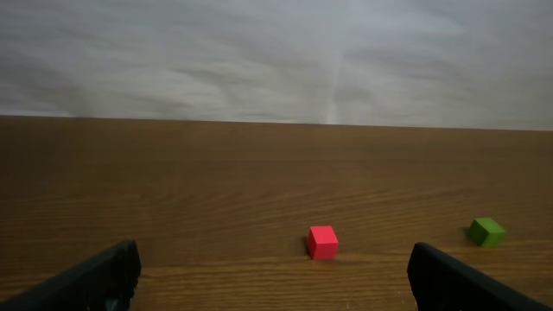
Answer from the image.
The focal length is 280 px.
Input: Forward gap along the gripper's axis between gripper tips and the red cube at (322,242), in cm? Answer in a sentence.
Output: The axial distance from the jaws to the red cube at (322,242) is 16.8 centimetres.
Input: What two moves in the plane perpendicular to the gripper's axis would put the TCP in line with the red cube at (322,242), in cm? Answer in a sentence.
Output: The in-plane displacement from the gripper axis to the red cube at (322,242) amounts to 4.7 centimetres to the right and 15.0 centimetres down.
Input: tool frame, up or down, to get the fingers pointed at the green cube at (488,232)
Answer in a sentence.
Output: In gripper coordinates, the vertical direction toward the green cube at (488,232) is down.
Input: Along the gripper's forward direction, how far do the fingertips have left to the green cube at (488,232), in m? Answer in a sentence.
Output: Ignoring sideways offset, the green cube at (488,232) is ahead of the fingertips along the gripper's axis by 0.219 metres.
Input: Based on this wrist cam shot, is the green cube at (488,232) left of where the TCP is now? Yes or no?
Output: no
